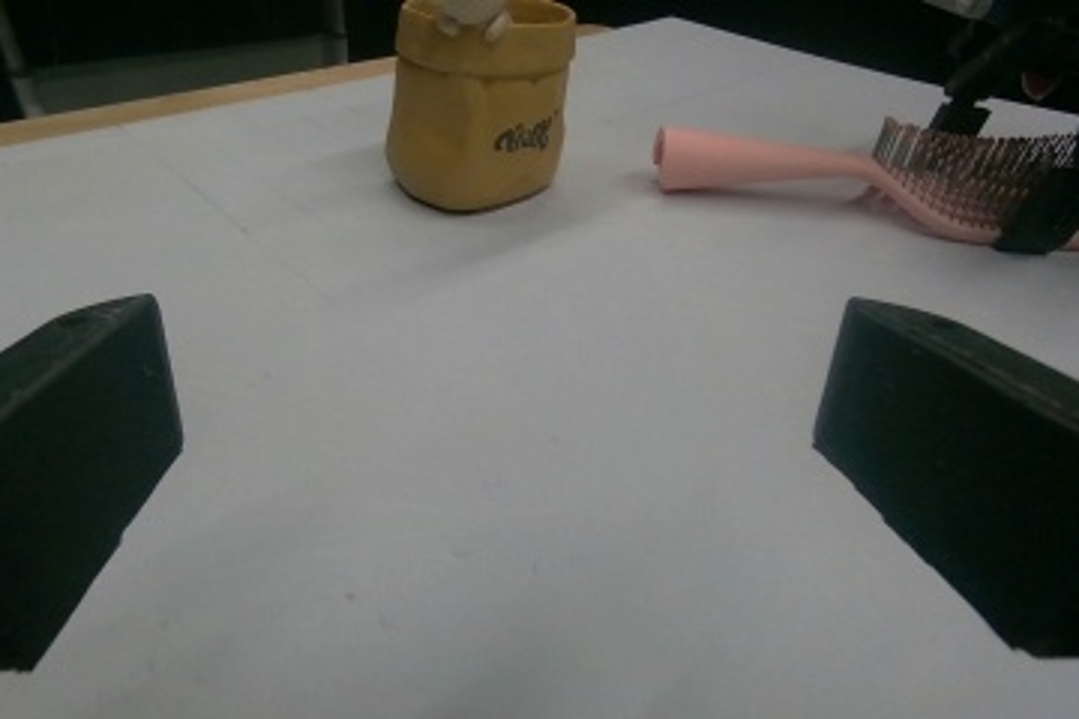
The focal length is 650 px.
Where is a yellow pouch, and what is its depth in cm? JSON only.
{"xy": [475, 136], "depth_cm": 27.1}
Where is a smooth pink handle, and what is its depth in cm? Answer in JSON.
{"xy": [705, 157], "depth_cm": 30.5}
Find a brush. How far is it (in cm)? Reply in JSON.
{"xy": [957, 178], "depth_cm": 30.6}
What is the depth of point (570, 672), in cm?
13.5
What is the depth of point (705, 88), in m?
0.469
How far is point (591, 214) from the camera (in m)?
0.302
